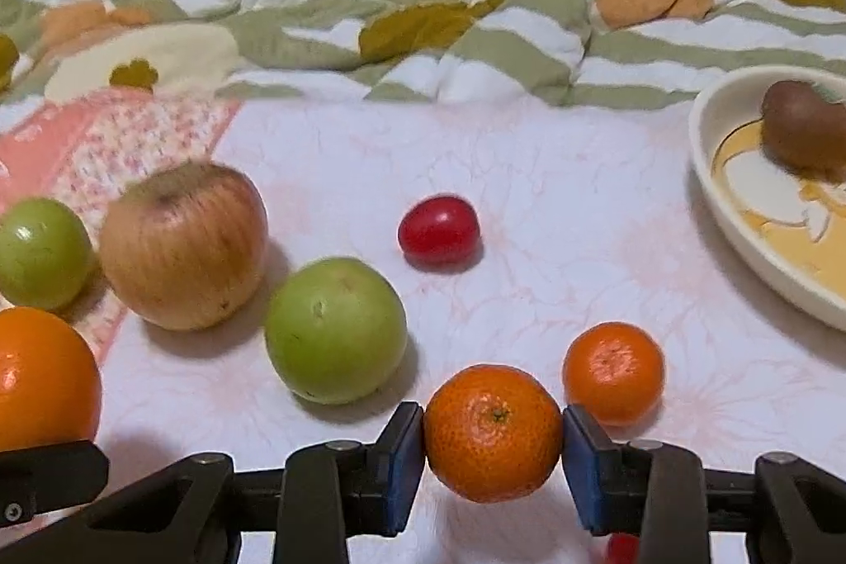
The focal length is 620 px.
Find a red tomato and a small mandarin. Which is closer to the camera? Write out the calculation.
Red tomato: pixel (440, 229), depth ≈ 25.8 cm
Small mandarin: pixel (493, 440), depth ≈ 12.4 cm
Compare the depths: 12.4 < 25.8
Closer to the camera: small mandarin
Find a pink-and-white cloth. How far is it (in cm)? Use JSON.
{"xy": [563, 194], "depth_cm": 30.1}
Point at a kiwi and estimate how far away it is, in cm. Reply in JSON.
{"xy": [810, 131], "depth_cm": 29.2}
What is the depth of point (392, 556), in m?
0.189
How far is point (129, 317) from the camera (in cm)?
24.9
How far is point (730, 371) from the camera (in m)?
0.238
